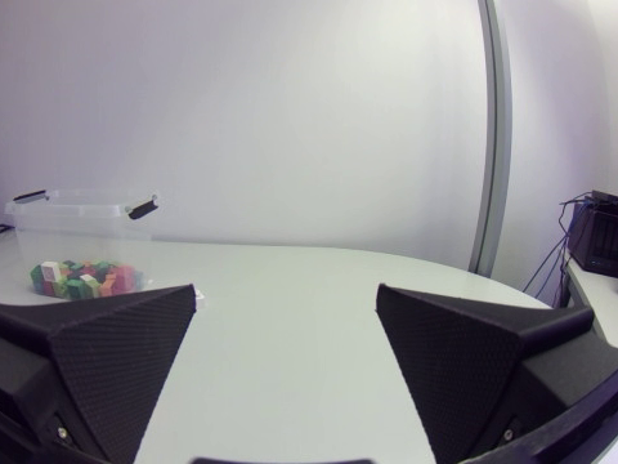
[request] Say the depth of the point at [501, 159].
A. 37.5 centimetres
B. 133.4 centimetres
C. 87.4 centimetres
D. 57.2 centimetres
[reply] D. 57.2 centimetres
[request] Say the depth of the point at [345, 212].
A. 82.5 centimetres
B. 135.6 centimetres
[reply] A. 82.5 centimetres
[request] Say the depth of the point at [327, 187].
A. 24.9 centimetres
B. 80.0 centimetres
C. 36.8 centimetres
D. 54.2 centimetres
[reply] B. 80.0 centimetres
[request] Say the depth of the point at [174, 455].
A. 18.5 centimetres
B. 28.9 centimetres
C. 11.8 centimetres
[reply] A. 18.5 centimetres
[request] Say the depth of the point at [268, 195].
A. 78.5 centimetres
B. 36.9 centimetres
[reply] A. 78.5 centimetres
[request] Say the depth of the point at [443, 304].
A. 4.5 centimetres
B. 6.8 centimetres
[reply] B. 6.8 centimetres
